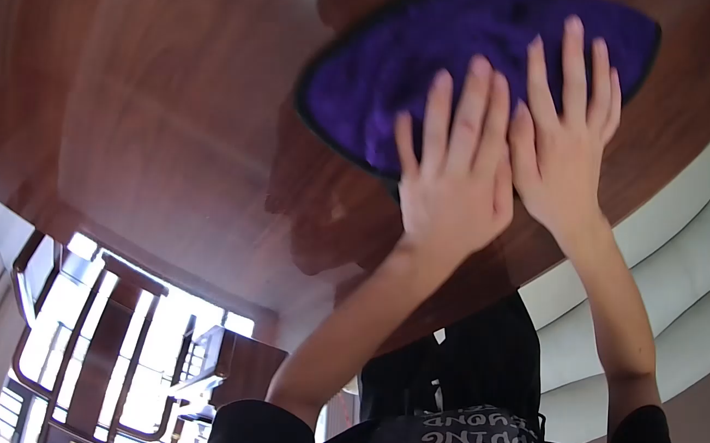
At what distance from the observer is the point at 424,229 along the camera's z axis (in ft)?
0.925

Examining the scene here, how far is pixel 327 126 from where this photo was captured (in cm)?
25.1

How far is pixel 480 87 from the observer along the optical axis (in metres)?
0.216

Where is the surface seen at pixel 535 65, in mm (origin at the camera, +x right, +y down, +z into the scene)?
(136, -114, 202)

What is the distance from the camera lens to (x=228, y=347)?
0.825m

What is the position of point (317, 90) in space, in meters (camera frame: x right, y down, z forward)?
(-0.026, -0.096, 0.231)

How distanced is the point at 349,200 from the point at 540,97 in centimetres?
19.0

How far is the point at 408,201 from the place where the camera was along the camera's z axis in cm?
28.4

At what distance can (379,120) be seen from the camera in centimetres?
22.6

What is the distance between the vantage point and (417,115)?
24.1cm

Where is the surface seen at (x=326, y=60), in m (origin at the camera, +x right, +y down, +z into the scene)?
(-0.018, -0.114, 0.217)

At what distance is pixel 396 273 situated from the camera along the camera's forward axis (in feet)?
0.999

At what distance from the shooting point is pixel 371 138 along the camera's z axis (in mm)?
247
